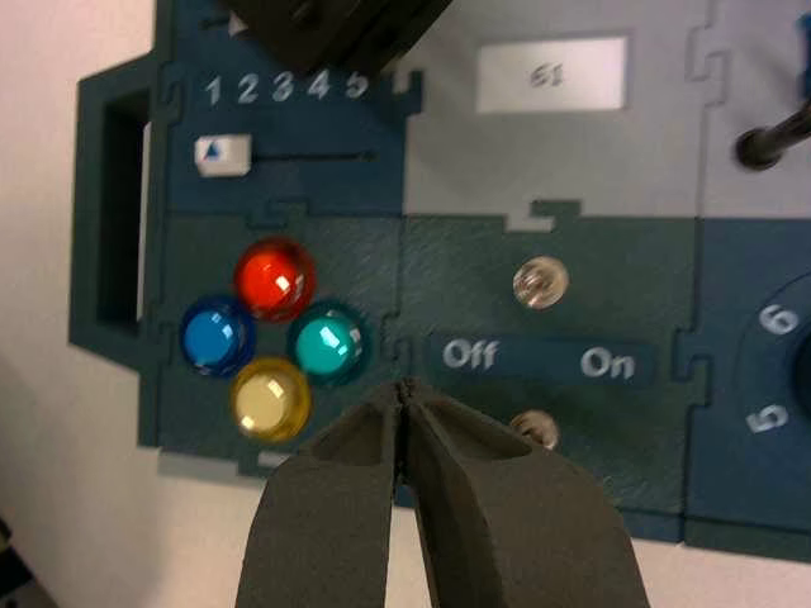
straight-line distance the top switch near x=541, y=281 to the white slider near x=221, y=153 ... 127 mm.
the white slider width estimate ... 21 mm.
